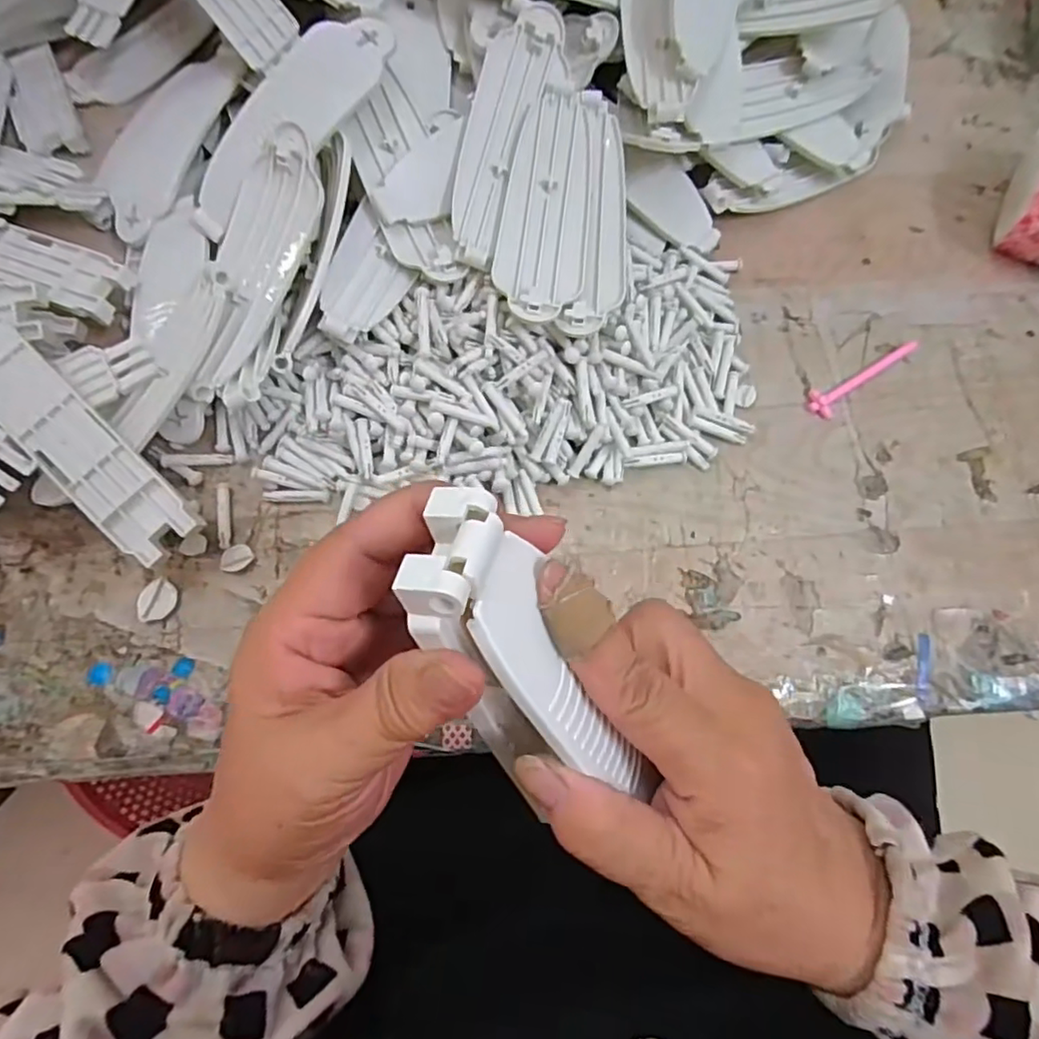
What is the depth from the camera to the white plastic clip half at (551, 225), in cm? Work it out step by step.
Edge pixels: (591, 91), (551, 323)
True size across the line of sight ≈ 13.8 cm
Apparent size = √((591 - 551)² + (323 - 91)²) = 235 px
Focal length ≈ 620 px
Distance = focal length · true size / apparent size = 620 · 13.8 / 235 = 36.4 cm
